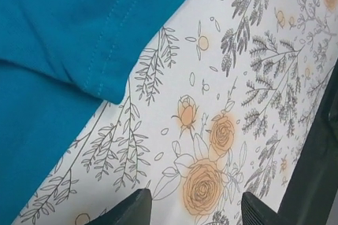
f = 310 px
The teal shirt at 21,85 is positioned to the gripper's left.
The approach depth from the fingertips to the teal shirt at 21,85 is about 1 centimetre.
